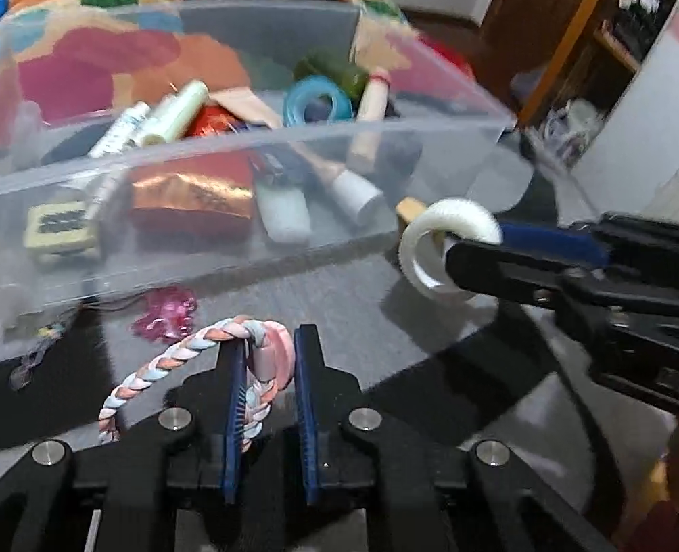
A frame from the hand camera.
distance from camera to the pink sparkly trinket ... 16 cm
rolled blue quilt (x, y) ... can't see any rolled blue quilt
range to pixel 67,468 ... 6 cm
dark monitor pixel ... dark monitor not found
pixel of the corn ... not in the image
